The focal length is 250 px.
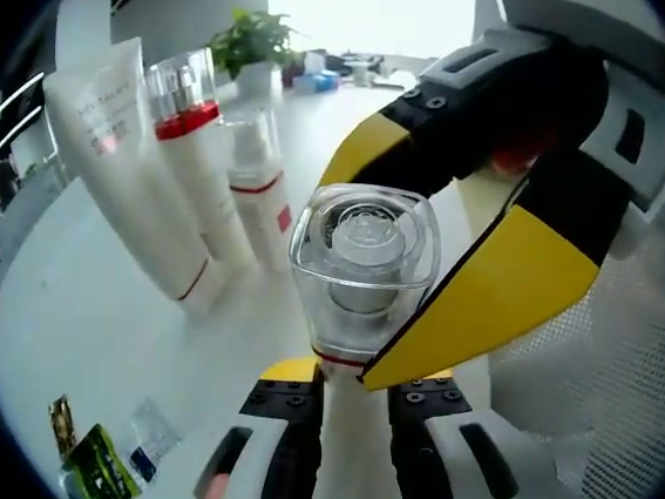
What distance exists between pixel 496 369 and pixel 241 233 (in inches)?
8.21

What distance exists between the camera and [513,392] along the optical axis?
0.11 m

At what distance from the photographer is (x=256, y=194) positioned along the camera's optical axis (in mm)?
129

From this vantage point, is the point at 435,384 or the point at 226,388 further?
the point at 226,388

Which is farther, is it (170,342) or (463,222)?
(463,222)

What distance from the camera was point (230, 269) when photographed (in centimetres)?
19.1

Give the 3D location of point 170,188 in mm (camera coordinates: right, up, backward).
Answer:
(-93, 34, -117)

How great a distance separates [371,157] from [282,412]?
82 millimetres

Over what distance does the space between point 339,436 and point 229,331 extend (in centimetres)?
10.1

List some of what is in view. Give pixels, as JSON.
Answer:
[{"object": "clear faceted cap", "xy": [364, 269]}]

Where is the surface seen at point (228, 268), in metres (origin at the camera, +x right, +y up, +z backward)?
(-0.085, -0.015, -0.189)

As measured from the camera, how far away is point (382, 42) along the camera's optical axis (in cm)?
147.7

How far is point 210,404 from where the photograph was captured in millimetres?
121

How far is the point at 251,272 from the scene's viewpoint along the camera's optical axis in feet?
0.64

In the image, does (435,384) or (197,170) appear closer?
(435,384)

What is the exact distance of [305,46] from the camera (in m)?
0.75

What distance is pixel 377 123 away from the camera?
6.6 centimetres

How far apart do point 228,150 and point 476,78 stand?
11.8cm
